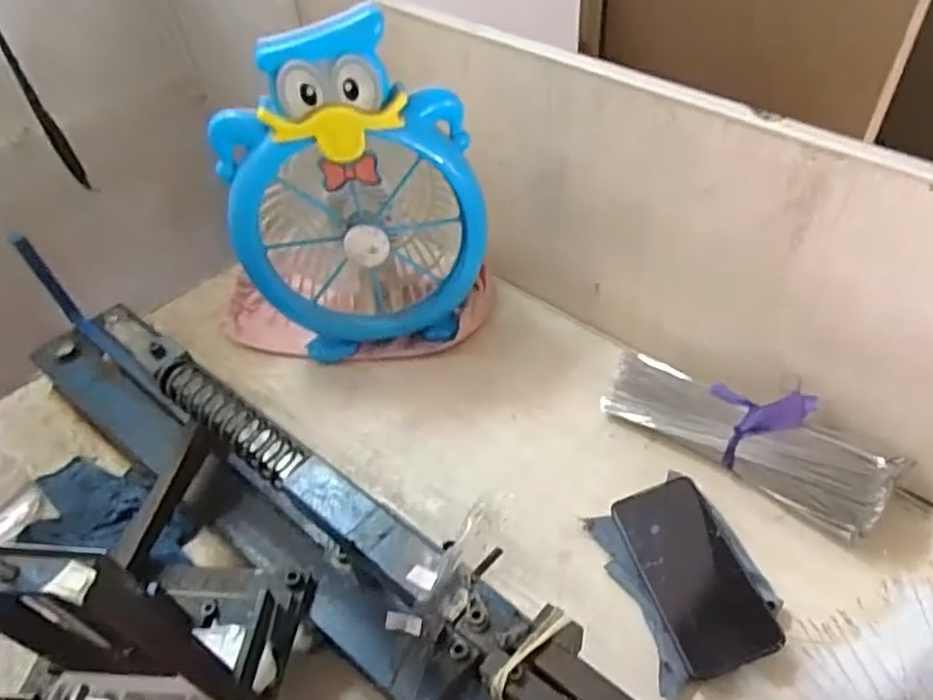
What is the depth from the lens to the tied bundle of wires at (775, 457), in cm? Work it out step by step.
Edges: (607, 392), (886, 505)
Actual size parallel to the image plane ≈ 27.2 cm
Size in pixels = sqrt((886 - 607)^2 + (505 - 392)^2) = 301 px
Focal length ≈ 670 px
Distance from the camera = focal length * actual size / size in pixels = 670 * 27.2 / 301 = 60.5 cm
